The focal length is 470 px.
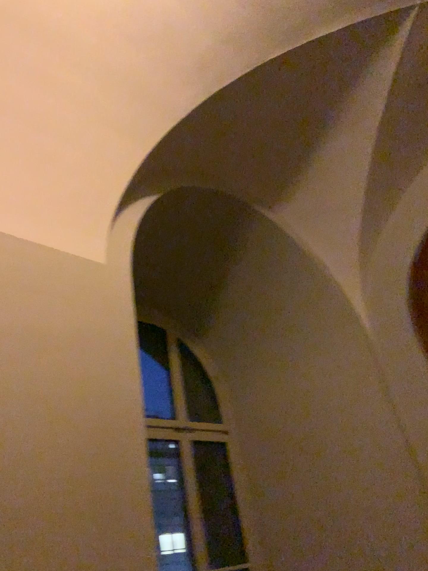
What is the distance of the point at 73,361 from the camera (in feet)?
6.37

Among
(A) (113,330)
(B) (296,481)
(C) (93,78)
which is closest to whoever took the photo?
(A) (113,330)

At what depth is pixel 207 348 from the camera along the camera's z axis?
15.1ft

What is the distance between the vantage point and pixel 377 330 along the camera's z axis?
394cm

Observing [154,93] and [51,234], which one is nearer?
[51,234]

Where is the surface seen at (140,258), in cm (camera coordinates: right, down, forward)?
(-59, -17, 386)

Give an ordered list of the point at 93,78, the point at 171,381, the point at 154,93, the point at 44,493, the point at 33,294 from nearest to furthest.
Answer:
the point at 44,493
the point at 33,294
the point at 93,78
the point at 154,93
the point at 171,381

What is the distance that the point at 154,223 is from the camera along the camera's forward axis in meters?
3.50

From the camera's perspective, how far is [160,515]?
4.36 metres

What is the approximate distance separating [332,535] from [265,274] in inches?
82.8

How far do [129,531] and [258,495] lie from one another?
2.51 m

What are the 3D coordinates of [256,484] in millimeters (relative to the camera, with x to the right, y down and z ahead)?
(368, 1732, 4023)

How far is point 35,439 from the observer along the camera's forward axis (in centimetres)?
167

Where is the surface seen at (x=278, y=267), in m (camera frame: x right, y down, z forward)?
(0.58, -0.11, 4.17)

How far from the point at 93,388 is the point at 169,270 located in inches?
88.7

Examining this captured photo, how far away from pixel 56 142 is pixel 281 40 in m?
1.52

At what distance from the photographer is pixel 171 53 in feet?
8.57

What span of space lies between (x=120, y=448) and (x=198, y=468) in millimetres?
2645

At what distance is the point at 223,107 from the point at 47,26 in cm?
119

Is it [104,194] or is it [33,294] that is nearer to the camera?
[33,294]

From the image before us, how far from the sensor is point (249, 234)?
158 inches

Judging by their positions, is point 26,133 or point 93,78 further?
point 93,78

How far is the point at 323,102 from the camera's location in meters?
3.41
